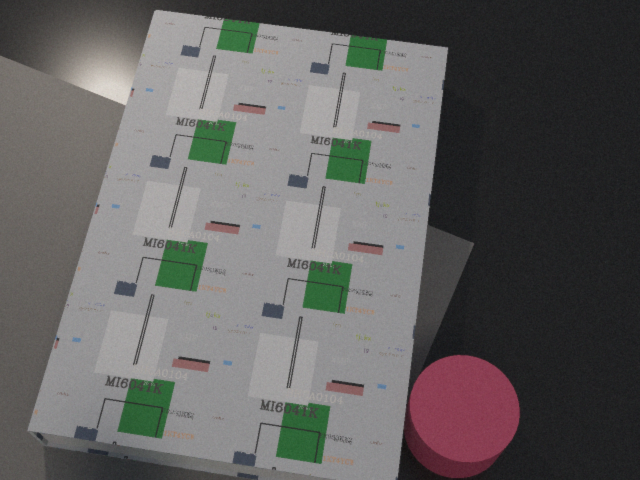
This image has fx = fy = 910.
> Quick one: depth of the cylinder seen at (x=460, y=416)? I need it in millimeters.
Approximately 414 millimetres
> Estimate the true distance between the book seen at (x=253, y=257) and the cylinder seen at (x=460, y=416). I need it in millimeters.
Approximately 126 millimetres
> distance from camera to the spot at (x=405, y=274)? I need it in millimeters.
Approximately 449 millimetres
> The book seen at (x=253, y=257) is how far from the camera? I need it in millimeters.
Approximately 452 millimetres
